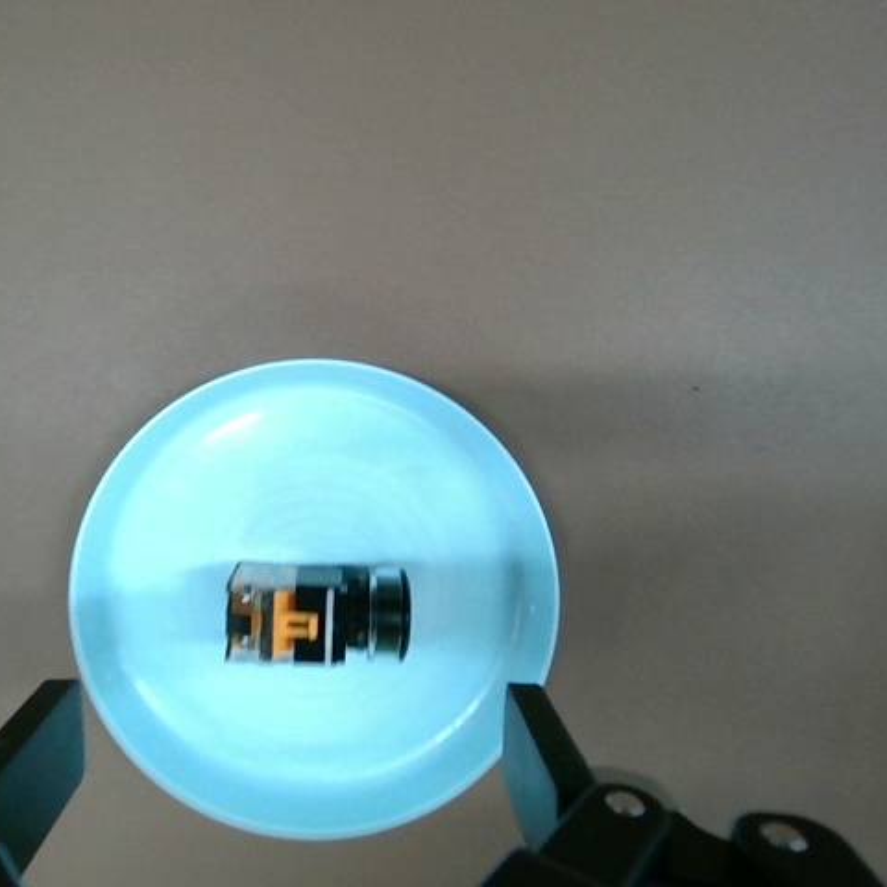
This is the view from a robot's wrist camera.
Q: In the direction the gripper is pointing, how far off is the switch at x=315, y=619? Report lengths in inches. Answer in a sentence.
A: Projected onto the approach axis, the distance from the fingertips to the switch at x=315, y=619 comes to 3.5 in.
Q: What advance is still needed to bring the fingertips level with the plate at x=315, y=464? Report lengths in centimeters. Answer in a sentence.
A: Looking down the gripper's axis, the fingertips are behind the plate at x=315, y=464 by 12.0 cm.
